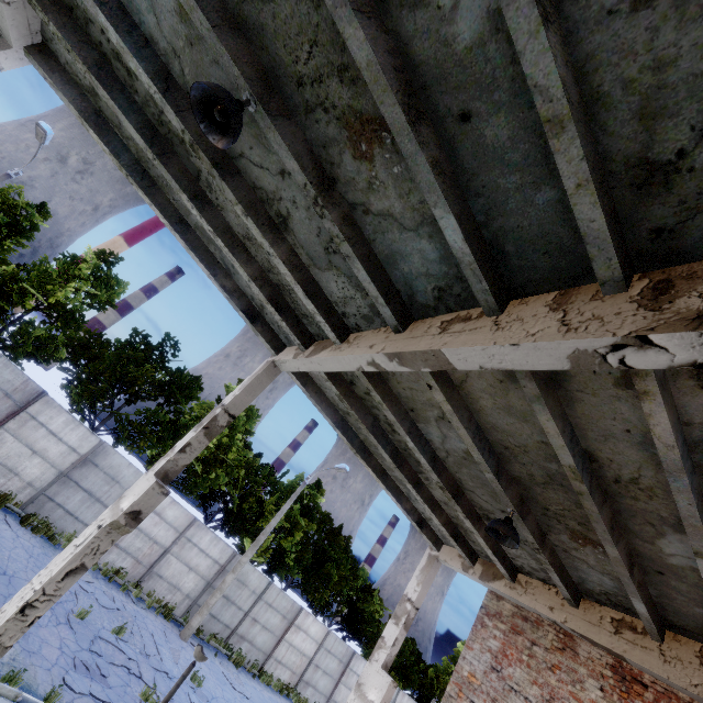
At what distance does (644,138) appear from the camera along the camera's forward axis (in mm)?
2297

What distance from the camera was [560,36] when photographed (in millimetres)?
2160

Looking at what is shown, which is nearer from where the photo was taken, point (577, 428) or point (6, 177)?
point (577, 428)

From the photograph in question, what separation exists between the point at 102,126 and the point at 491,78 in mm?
5797

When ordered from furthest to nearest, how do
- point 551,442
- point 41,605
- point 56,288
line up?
point 56,288, point 41,605, point 551,442

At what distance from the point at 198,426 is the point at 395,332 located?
4013mm

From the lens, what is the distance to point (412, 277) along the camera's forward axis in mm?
4125

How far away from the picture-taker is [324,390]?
744 centimetres

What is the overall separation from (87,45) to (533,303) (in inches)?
245

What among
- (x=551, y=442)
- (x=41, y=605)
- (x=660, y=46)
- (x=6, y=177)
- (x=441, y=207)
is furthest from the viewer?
(x=6, y=177)

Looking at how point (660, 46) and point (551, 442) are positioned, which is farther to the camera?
point (551, 442)

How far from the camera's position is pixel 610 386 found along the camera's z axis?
3623mm

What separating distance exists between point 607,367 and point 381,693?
9017mm

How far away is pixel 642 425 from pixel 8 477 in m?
20.2

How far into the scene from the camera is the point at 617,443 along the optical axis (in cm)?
405

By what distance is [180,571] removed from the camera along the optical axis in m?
17.6

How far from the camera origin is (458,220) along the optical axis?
3092mm

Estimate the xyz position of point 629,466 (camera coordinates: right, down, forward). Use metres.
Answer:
(3.31, 1.36, 4.18)

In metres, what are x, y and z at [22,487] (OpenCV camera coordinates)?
(-13.37, 5.51, 14.28)

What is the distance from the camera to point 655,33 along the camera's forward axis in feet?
6.54

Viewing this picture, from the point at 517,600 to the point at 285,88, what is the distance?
9945mm

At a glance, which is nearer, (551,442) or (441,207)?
(441,207)

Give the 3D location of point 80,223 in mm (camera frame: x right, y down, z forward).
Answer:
(-57773, -27305, 75000)
